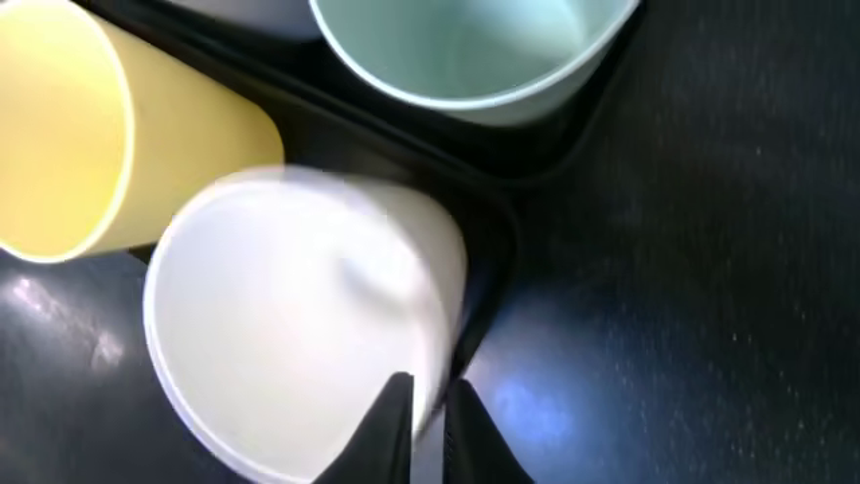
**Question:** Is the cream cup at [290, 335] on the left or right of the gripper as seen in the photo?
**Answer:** left

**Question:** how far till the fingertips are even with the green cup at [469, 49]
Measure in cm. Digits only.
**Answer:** 10.3

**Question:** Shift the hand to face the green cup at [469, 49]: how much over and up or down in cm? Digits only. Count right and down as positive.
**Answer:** [1.3, -6.1]

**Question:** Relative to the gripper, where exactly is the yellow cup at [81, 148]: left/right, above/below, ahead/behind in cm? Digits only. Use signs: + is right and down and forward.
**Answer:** [-12.1, -3.2, 7.3]

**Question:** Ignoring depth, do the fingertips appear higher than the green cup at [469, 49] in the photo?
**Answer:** no

